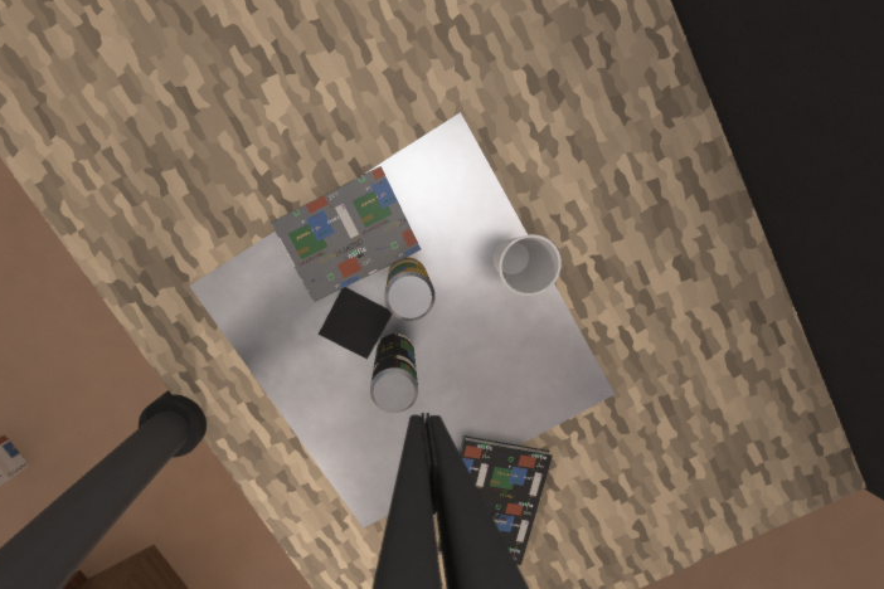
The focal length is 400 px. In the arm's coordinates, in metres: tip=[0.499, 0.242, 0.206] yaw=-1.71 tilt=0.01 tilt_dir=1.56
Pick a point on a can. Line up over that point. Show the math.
Can: at (408, 290)
Spot straight below the gripper: (407, 279)
Offset right in the picture: about 0.002 m
Offset up in the picture: about -0.011 m
Picture right, in the arm's axes = (cos(yaw), sin(yaw)) = (cos(-1.71), sin(-1.71)) = (-0.139, -0.990)
Picture up, in the arm's axes = (-sin(yaw), cos(yaw)) = (0.990, -0.139)
Move = offset right * picture right + offset up * picture up = 0.002 * (-0.139, -0.990) + (-0.011) * (0.990, -0.139) = (-0.011, 0.000) m
New position = tip + move = (0.499, 0.242) + (-0.011, 0.000) = (0.488, 0.242) m
Length of the move = sqrt((-0.011)^2 + 0.000^2) = 0.011 m
Lined up already (within 0.02 m)? 0.011 < 0.02, so yes
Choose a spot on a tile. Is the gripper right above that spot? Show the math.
Tile: at (355, 322)
Spot straight below the gripper: (407, 279)
Offset right in the picture: about -0.067 m
Offset up in the picture: about -0.084 m
Picture right, in the arm's axes = (cos(yaw), sin(yaw)) = (cos(-1.71), sin(-1.71)) = (-0.139, -0.990)
Picture up, in the arm's axes = (-sin(yaw), cos(yaw)) = (0.990, -0.139)
Move = offset right * picture right + offset up * picture up = -0.067 * (-0.139, -0.990) + (-0.084) * (0.990, -0.139) = (-0.074, 0.078) m
New position = tip + move = (0.499, 0.242) + (-0.074, 0.078) = (0.425, 0.320) m
Length of the move = sqrt((-0.074)^2 + 0.078^2) = 0.108 m
Lined up (within 0.02 m)? 0.108 >= 0.02, so no
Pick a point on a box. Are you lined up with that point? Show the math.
Box: at (346, 234)
Spot straight below the gripper: (407, 279)
Offset right in the picture: about -0.075 m
Offset up in the picture: about 0.039 m
Picture right, in the arm's axes = (cos(yaw), sin(yaw)) = (cos(-1.71), sin(-1.71)) = (-0.139, -0.990)
Picture up, in the arm's axes = (-sin(yaw), cos(yaw)) = (0.990, -0.139)
Move = offset right * picture right + offset up * picture up = -0.075 * (-0.139, -0.990) + 0.039 * (0.990, -0.139) = (0.049, 0.069) m
New position = tip + move = (0.499, 0.242) + (0.049, 0.069) = (0.548, 0.311) m
Length of the move = sqrt(0.049^2 + 0.069^2) = 0.085 m
Lined up (within 0.02 m)? 0.085 >= 0.02, so no
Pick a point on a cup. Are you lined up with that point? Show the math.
Cup: at (528, 264)
Spot straight below the gripper: (407, 279)
Offset right in the picture: about 0.164 m
Offset up in the picture: about 0.001 m
Picture right, in the arm's axes = (cos(yaw), sin(yaw)) = (cos(-1.71), sin(-1.71)) = (-0.139, -0.990)
Picture up, in the arm's axes = (-sin(yaw), cos(yaw)) = (0.990, -0.139)
Move = offset right * picture right + offset up * picture up = 0.164 * (-0.139, -0.990) + 0.001 * (0.990, -0.139) = (-0.022, -0.162) m
New position = tip + move = (0.499, 0.242) + (-0.022, -0.162) = (0.477, 0.080) m
Length of the move = sqrt((-0.022)^2 + (-0.162)^2) = 0.163 m
Lined up (within 0.02 m)? 0.163 >= 0.02, so no
